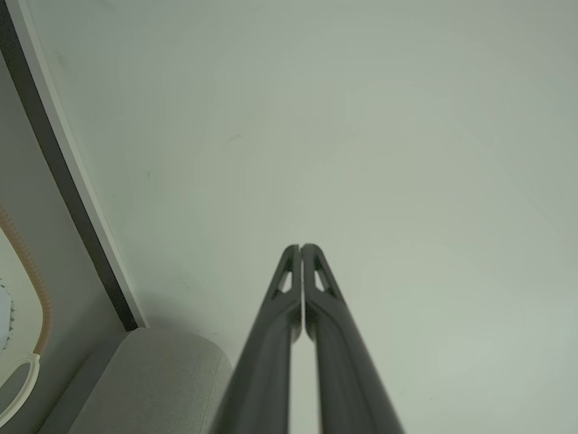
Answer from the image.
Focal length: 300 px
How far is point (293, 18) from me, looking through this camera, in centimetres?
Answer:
I'd say 45.3 centimetres.
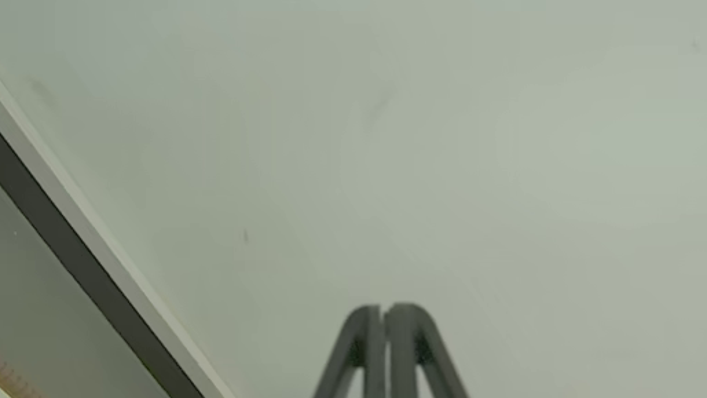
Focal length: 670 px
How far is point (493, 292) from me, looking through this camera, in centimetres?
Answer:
I'd say 65.0 centimetres.
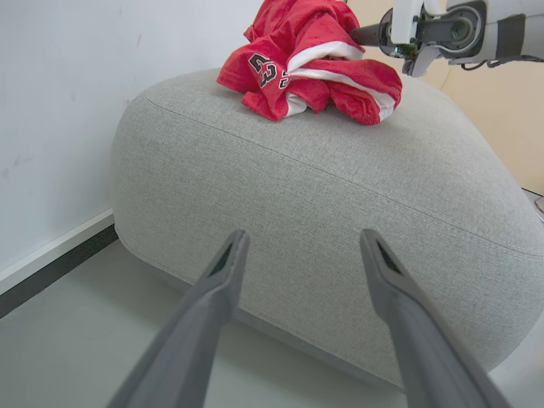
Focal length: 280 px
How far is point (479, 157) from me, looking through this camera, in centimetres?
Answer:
I'd say 34.8 centimetres.
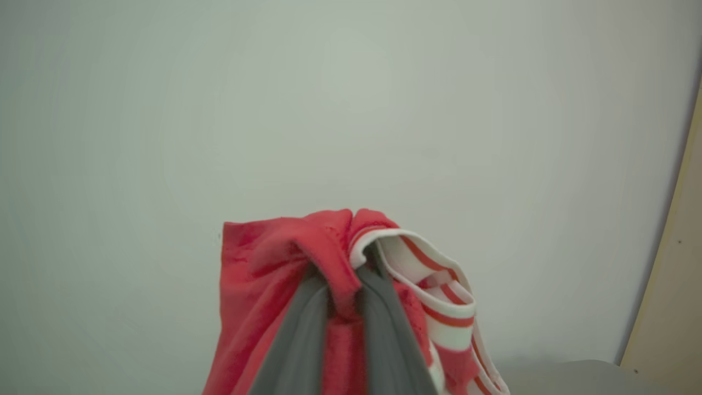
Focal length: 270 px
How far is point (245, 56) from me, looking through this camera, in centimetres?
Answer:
I'd say 42.4 centimetres.
